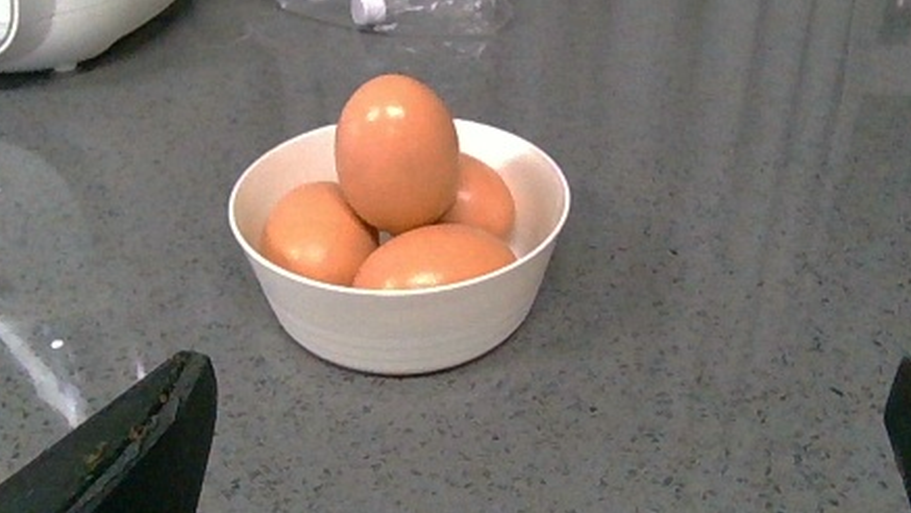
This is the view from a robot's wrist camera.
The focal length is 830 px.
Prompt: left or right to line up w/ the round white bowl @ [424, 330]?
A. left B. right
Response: A

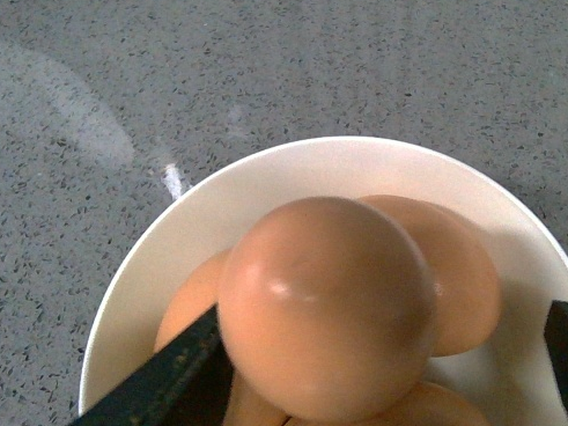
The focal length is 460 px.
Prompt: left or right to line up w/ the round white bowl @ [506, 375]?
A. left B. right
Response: B

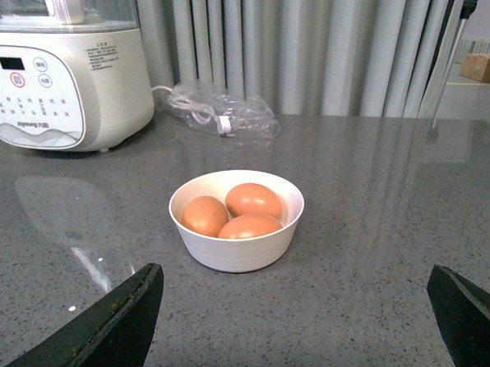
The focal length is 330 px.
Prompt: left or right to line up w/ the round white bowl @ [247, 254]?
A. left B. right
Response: A

